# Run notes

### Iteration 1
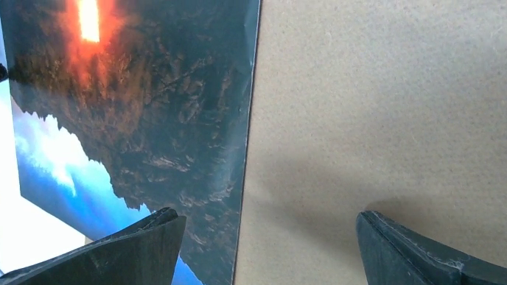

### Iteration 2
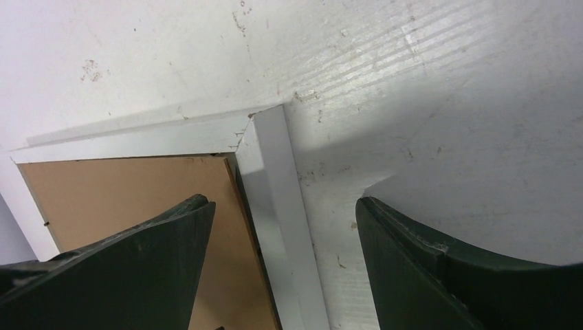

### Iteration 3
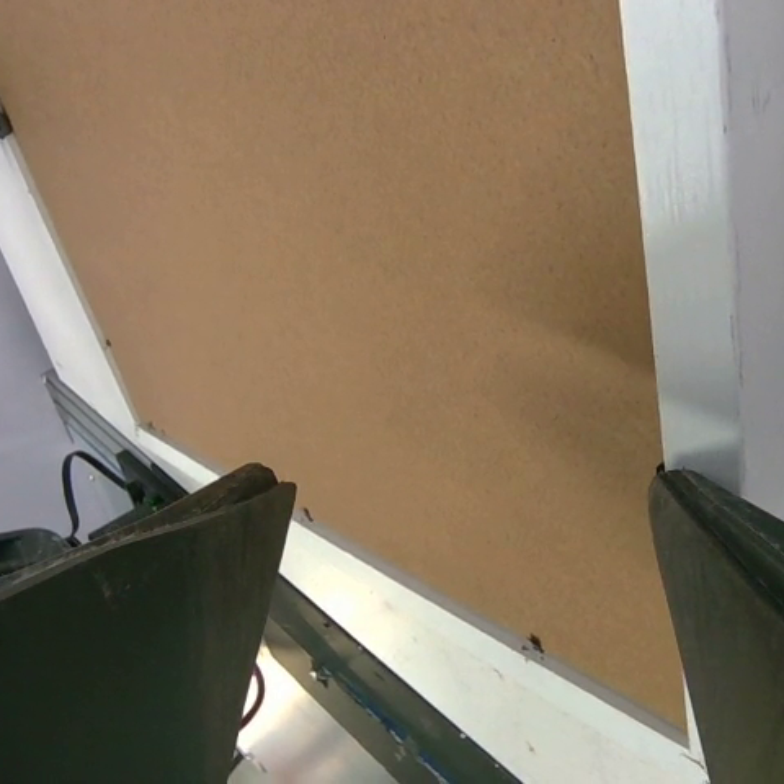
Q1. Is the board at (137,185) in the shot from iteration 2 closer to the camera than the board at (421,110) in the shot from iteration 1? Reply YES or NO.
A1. NO

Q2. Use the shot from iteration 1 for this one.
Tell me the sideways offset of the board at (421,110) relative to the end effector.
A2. Right by 0.064 m

